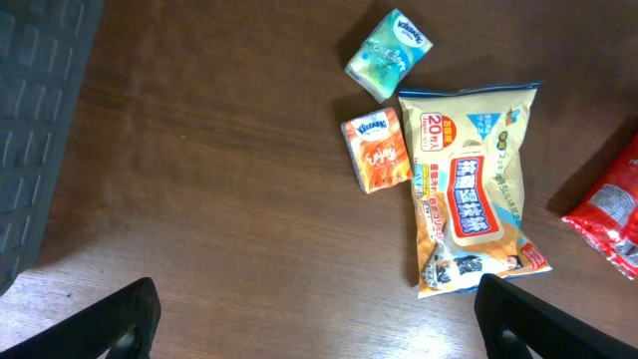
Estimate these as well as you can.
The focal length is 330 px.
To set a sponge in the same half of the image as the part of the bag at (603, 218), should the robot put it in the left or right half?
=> right
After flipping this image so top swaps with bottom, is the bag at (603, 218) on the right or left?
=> right
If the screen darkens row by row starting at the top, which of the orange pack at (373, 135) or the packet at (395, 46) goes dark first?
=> the packet
